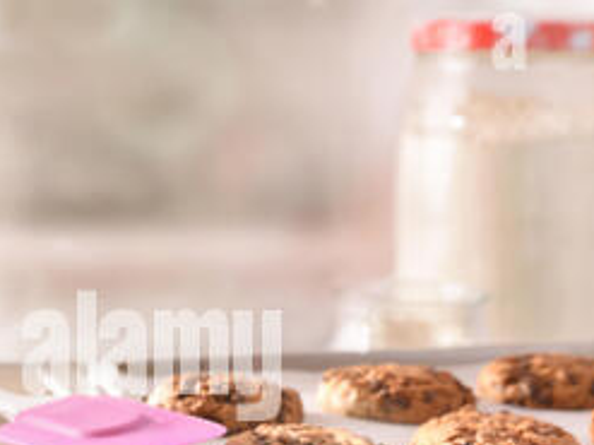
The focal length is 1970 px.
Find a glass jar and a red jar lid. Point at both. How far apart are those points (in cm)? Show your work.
Glass jar: at (515, 176), depth ~ 118.1 cm
Red jar lid: at (491, 34), depth ~ 116.4 cm
Difference in the image plane ~ 8.4 cm
Depth difference = 118.1 - 116.4 = 1.7 cm
Total distance = sqrt(difference in the image plane**2 + depth difference**2) = sqrt(8.4**2 + 1.7**2) = 8.6 cm
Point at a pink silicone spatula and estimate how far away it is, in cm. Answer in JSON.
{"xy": [58, 417], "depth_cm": 87.8}
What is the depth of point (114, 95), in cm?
160.1
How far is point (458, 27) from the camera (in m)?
1.177
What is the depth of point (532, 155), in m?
1.180
